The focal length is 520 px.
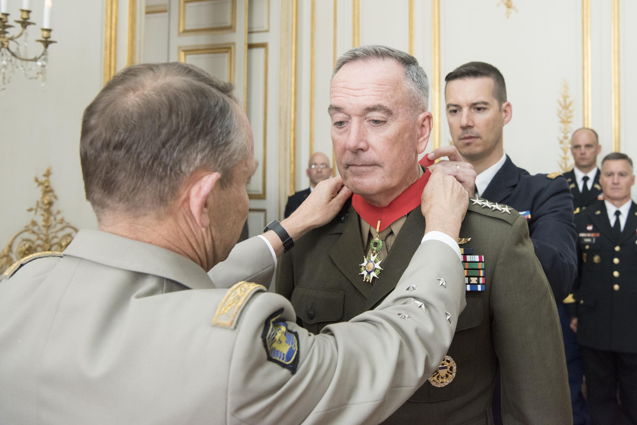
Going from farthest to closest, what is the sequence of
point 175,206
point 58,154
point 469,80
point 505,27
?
point 505,27
point 58,154
point 469,80
point 175,206

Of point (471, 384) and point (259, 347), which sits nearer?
point (259, 347)

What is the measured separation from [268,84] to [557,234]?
13.1ft

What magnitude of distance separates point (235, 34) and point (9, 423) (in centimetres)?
485

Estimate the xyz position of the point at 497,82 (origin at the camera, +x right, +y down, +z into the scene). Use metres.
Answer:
(0.80, -0.58, 2.30)

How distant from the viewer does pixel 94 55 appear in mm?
3035

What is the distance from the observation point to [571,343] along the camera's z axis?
3.90m

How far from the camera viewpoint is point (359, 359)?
855mm

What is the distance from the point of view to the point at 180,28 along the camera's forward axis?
5266 millimetres

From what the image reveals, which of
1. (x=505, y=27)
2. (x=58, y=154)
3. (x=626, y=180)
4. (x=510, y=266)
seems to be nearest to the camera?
(x=510, y=266)

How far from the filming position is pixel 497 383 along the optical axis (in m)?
1.87

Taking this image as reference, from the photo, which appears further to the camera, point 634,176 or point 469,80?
point 634,176

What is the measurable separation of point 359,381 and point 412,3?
4.79 m

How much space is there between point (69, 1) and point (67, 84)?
48 centimetres

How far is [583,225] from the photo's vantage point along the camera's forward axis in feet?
12.3

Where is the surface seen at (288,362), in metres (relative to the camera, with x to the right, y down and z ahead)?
(-0.05, 0.22, 0.77)

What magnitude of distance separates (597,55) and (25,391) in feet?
16.3

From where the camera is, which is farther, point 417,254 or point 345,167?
point 345,167

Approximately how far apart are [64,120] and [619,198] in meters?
3.70

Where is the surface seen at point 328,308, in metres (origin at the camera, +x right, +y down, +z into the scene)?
(0.03, 0.27, 1.46)

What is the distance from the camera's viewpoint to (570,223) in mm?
2014

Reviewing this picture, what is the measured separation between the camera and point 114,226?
92cm

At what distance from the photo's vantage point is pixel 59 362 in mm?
758
